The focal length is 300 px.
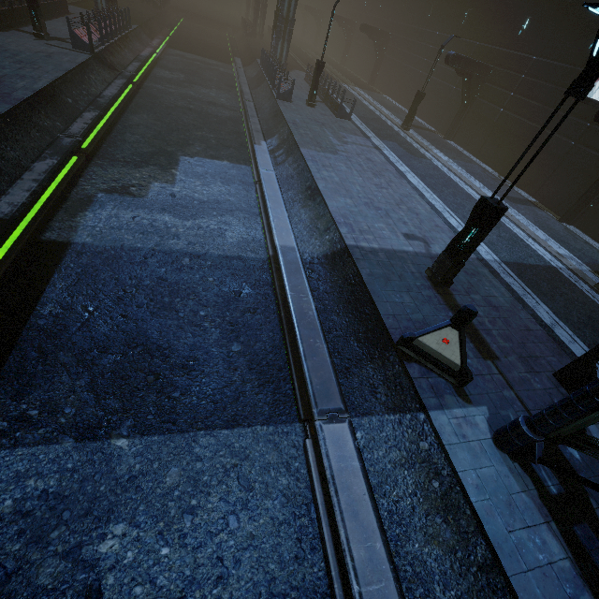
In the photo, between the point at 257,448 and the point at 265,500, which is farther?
the point at 257,448

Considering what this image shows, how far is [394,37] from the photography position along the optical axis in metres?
32.3

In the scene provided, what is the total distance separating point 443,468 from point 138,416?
524 centimetres

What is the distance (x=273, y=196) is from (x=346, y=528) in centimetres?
952

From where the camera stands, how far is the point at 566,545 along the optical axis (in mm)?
4410

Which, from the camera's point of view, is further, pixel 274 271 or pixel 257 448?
pixel 274 271

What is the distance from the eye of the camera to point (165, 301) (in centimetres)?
706

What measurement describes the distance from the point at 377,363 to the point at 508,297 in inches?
214

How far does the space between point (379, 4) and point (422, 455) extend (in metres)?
49.4

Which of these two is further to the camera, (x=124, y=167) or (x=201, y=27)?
(x=201, y=27)

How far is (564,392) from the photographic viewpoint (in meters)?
6.70

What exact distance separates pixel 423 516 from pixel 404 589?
98 cm

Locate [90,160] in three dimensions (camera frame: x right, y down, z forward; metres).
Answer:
(-7.39, -4.91, 10.59)

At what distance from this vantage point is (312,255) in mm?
9453

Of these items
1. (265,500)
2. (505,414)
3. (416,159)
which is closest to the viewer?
(265,500)

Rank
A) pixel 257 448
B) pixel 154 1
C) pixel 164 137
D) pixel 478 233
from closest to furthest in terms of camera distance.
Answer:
pixel 257 448, pixel 478 233, pixel 164 137, pixel 154 1

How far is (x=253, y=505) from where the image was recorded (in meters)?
4.70

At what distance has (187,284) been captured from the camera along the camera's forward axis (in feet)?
25.0

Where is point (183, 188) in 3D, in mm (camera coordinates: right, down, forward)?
(-4185, -4016, 10844)

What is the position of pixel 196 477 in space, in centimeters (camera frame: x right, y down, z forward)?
(-165, 284, 477)

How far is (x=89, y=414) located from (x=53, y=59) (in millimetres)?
17566

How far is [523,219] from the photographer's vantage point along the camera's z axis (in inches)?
577

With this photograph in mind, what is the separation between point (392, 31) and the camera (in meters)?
32.8
